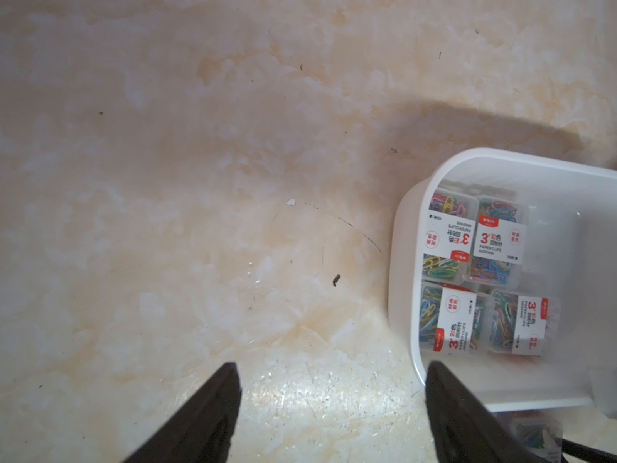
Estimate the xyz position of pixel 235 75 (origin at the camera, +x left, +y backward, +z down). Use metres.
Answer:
(0.055, -0.203, -0.112)

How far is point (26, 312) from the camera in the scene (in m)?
0.189

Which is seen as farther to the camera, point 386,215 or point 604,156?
point 604,156

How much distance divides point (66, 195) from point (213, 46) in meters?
0.142

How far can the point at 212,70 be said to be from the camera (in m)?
0.201

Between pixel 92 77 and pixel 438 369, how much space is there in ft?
0.859

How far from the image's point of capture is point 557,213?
242mm

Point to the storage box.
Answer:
(399, 257)

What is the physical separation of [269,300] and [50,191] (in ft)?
0.535

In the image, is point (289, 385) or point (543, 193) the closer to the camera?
point (289, 385)

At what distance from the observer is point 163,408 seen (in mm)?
201

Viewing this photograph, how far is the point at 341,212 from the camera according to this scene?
0.707ft

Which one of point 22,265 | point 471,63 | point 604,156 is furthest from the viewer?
point 604,156

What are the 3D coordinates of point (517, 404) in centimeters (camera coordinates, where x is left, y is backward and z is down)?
(-14.2, -16.5, 11.0)

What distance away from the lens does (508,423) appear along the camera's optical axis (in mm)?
225

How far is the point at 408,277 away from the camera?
0.165 metres

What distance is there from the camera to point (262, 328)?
0.209 metres

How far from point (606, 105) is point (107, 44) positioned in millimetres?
466
